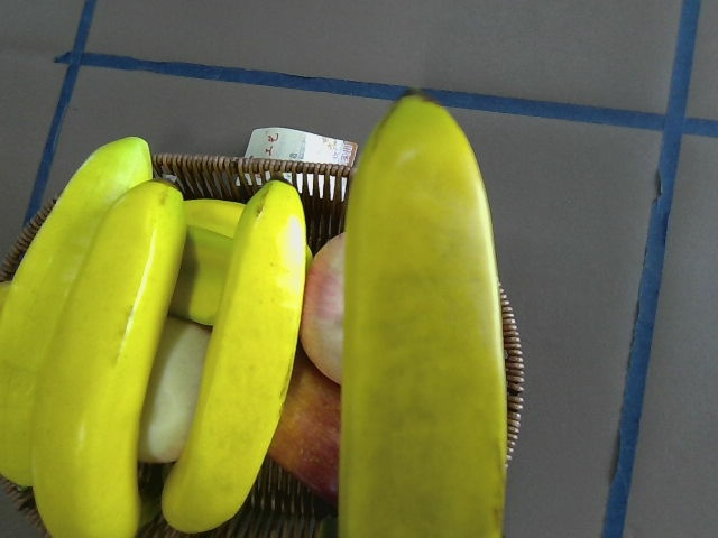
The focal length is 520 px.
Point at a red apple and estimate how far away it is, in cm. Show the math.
Position in the image: (322, 314)
Edges: (320, 370), (324, 244)
Apparent size = √((324 - 320)² + (370 - 244)²) = 126 px
Actual size ≈ 6.1 cm
Depth = focal length · actual size / apparent size = 520 · 6.1 / 126 = 25.2 cm
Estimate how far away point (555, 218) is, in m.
0.312
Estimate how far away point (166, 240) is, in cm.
24.2
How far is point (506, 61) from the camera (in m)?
0.330
